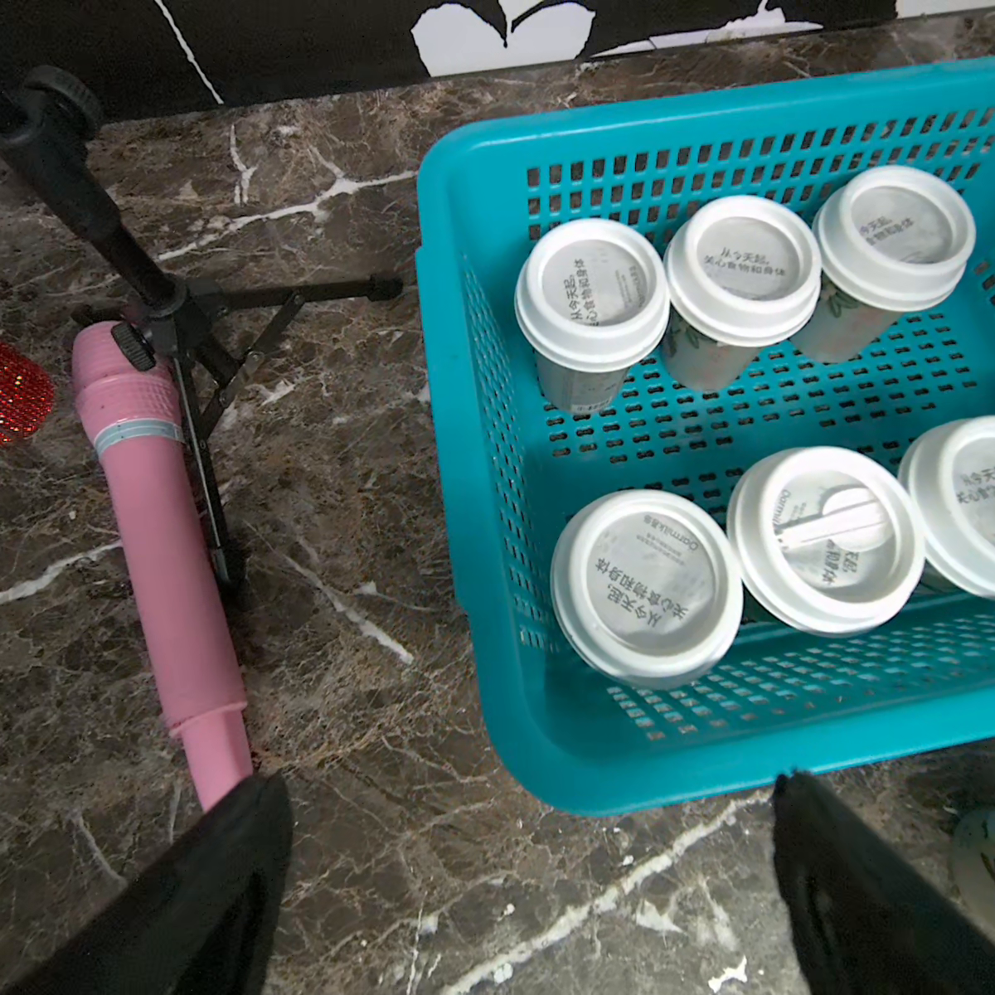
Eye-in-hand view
Would the left arm have the shorter reach to the black tripod stand at x=96, y=208, if arms stood at the photo's left and right edges?
Options: no | yes
yes
If this photo were flipped horizontally, which side of the yogurt cups would the pink slim bottle at x=152, y=515 appear on, right or left?
Options: right | left
right
Pick the item nearer the photo's left edge: the yogurt cups or the pink slim bottle at x=152, y=515?
Options: the pink slim bottle | the yogurt cups
the pink slim bottle
